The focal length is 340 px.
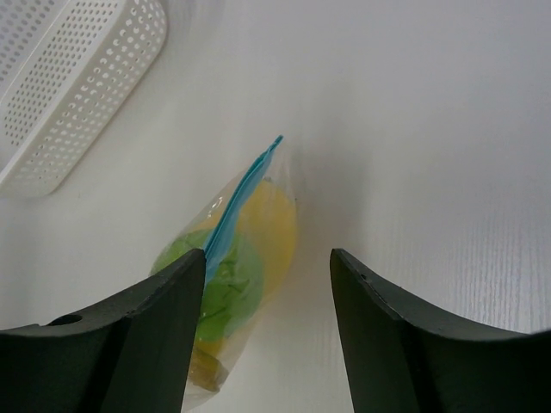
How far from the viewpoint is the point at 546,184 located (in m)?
0.250

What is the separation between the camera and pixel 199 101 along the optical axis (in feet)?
1.222

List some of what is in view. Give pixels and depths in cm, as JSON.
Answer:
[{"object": "table", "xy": [430, 129], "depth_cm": 28.3}]

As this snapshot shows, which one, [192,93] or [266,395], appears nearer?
[266,395]

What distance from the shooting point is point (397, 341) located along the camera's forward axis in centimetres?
7.2

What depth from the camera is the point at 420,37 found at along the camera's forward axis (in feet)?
0.963

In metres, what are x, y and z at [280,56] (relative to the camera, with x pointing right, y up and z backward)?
(0.005, 0.156, -0.342)

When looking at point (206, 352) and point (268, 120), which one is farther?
point (268, 120)

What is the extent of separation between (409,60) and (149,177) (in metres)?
0.295

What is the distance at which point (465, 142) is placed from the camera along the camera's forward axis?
0.894ft

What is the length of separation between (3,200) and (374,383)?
1.882ft

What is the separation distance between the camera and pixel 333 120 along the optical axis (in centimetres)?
31.5

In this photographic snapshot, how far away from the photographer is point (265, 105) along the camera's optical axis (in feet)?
1.122

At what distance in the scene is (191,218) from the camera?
14.22 inches

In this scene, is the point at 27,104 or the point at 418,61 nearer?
the point at 418,61

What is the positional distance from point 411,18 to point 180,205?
11.35 inches

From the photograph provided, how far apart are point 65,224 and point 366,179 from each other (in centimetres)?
37.6

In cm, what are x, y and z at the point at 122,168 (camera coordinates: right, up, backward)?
(-18.4, 5.0, -40.4)
